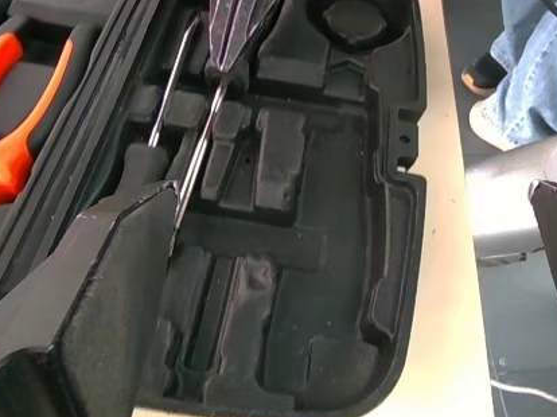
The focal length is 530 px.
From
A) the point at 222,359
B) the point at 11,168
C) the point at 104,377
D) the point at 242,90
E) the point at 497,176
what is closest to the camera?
the point at 104,377

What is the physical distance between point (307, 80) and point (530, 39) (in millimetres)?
861

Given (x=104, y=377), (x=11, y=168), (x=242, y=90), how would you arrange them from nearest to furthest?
(x=104, y=377) < (x=11, y=168) < (x=242, y=90)

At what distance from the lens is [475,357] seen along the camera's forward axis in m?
0.216

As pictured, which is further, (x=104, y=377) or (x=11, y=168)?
(x=11, y=168)

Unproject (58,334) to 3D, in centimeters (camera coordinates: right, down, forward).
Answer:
(-2.5, 1.4, 6.2)

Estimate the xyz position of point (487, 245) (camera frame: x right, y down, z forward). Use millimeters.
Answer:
(189, 34, 472)

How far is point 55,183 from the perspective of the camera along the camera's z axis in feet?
0.700

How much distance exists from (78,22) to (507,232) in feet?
1.192

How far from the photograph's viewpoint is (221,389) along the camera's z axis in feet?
0.601

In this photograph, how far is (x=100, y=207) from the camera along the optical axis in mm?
85

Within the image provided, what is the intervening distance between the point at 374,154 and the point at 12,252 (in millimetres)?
150

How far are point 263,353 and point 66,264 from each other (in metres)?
0.133

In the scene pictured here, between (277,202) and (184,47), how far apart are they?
0.099m

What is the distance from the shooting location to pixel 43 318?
0.064 m

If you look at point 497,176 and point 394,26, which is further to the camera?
point 497,176

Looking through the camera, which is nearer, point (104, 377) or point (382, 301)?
point (104, 377)

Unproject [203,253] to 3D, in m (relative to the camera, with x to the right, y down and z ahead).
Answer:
(-0.029, 0.018, 0.216)

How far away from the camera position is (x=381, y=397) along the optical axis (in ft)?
0.584

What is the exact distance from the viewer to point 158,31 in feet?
0.874

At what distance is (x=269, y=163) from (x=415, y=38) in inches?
4.26

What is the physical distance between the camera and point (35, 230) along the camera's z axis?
0.669 ft

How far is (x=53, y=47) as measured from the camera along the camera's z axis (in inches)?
10.66
